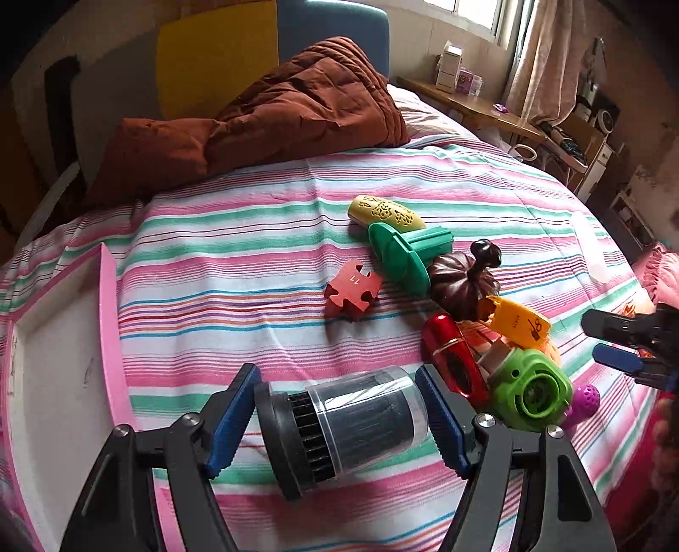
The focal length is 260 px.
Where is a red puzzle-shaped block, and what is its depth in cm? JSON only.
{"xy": [352, 289], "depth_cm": 18.3}
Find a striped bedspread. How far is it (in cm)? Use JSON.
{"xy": [263, 238], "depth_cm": 22.4}
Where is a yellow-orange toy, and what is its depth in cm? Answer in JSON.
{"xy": [518, 323], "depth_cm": 14.2}
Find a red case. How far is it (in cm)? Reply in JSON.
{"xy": [454, 357], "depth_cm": 15.5}
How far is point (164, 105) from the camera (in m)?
0.498
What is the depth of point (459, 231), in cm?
26.0
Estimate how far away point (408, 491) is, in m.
0.120
